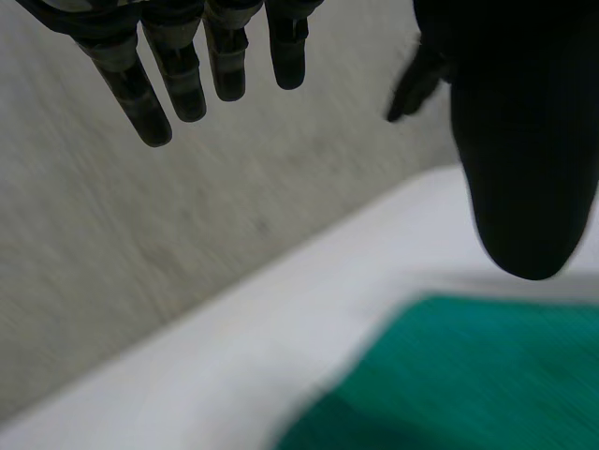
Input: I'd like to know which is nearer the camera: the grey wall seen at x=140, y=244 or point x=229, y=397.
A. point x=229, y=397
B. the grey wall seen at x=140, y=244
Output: A
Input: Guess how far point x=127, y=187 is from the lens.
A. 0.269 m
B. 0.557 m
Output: B
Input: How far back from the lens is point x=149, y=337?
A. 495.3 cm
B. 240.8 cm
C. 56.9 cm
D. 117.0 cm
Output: C
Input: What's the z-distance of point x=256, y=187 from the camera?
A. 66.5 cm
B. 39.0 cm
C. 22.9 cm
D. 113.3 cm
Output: A
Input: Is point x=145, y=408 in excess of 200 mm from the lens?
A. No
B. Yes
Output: B
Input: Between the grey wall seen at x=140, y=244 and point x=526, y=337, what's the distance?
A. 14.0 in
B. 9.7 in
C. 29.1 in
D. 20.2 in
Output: D
